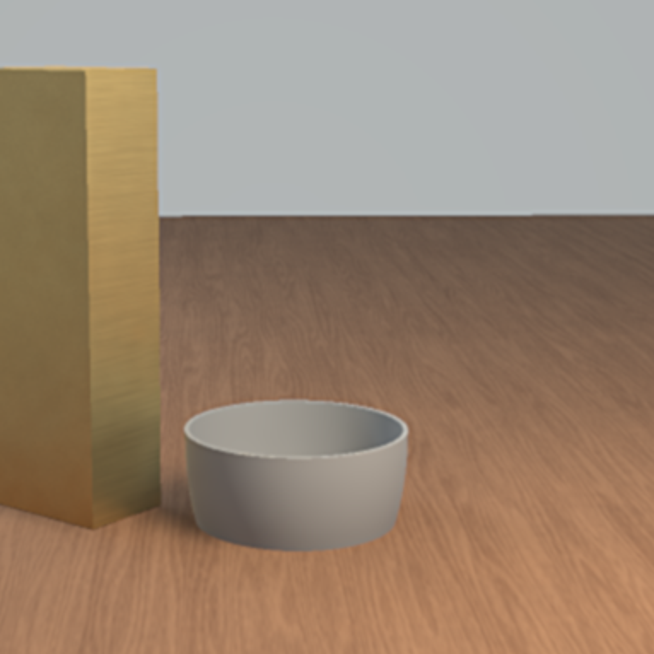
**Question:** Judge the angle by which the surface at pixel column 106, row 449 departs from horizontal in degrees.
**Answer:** 90

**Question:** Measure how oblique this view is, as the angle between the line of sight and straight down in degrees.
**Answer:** 79

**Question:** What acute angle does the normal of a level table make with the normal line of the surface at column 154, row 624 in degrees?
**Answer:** 0

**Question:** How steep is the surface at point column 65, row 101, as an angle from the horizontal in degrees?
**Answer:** 90

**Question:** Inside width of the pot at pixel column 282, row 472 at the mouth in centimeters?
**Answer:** 12

